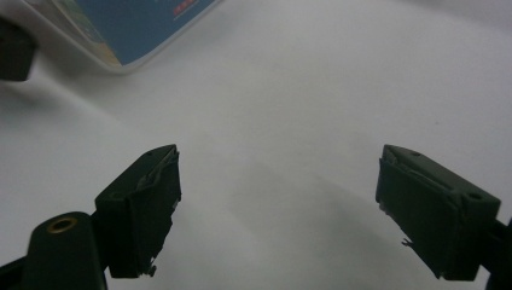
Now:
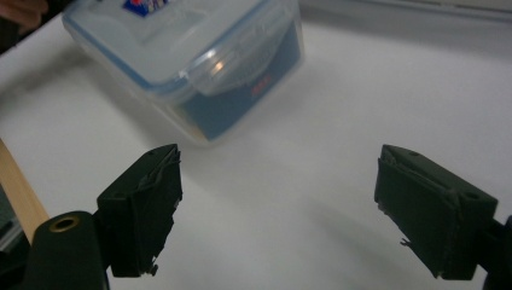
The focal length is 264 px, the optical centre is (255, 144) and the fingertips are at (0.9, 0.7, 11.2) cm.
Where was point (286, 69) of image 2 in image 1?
out of view
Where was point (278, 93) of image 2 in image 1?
[206, 21]
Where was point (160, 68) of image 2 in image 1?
out of view
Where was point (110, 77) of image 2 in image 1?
out of view
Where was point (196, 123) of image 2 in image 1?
[105, 42]
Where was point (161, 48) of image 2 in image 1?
out of view
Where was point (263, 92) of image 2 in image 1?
[188, 15]
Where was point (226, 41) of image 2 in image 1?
out of view
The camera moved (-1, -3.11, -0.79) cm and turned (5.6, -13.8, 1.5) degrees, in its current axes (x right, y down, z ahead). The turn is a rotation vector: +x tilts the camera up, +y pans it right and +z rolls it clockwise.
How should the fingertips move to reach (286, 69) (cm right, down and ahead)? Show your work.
Match in image 1: out of view, so can't triangulate
Depth ≈ 19.8 cm
Right of the camera = (x - centre x) * depth / focal length = (286 - 255) * 19.8 / 264 = 2.3 cm
Down from the camera = (y - centre y) * depth / focal length = (69 - 144) * 19.8 / 264 = -5.6 cm
From the fingertips = (right, down, depth) - fingertips = (2.3, -5.6, 19.8) - (0.9, 0.7, 11.2) = (1.4, -6.3, 8.6) cm
Between the fingers? no
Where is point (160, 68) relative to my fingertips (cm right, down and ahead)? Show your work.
Match in image 1: out of view, so can't triangulate
Depth ≈ 14.8 cm
Right of the camera = (x - centre x) * depth / focal length = (160 - 255) * 14.8 / 264 = -5.3 cm
Down from the camera = (y - centre y) * depth / focal length = (68 - 144) * 14.8 / 264 = -4.3 cm
From the fingertips = (right, down, depth) - fingertips = (-5.3, -4.3, 14.8) - (0.9, 0.7, 11.2) = (-6.2, -5.0, 3.6) cm
Between the fingers? no
